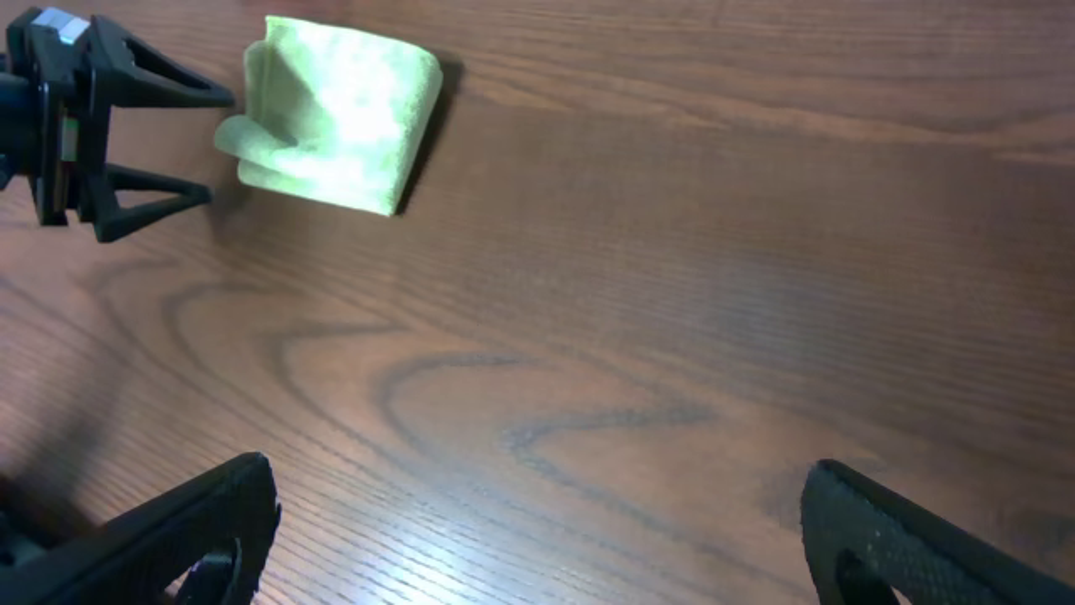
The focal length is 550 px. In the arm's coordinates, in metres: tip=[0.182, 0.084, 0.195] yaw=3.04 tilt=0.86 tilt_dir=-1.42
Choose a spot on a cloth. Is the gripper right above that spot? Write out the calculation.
Cloth: pixel (338, 115)
Where the gripper would land: (643, 518)
Gap right in the picture ~ -0.194 m
Gap up in the picture ~ 0.267 m
Picture right, in the arm's axes = (cos(yaw), sin(yaw)) = (cos(3.04), sin(3.04)) = (-0.995, 0.101)
Picture up, in the arm's axes = (-sin(yaw), cos(yaw)) = (-0.101, -0.995)
Move = gap right * picture right + gap up * picture up = -0.194 * (-0.995, 0.101) + 0.267 * (-0.101, -0.995) = (0.166, -0.285) m
Goal = tip + move = (0.182, 0.084) + (0.166, -0.285) = (0.348, -0.201) m
Distance to move = sqrt(0.166**2 + (-0.285)**2) = 0.330 m
Lined up (within 0.02 m)? 0.330 >= 0.02, so no
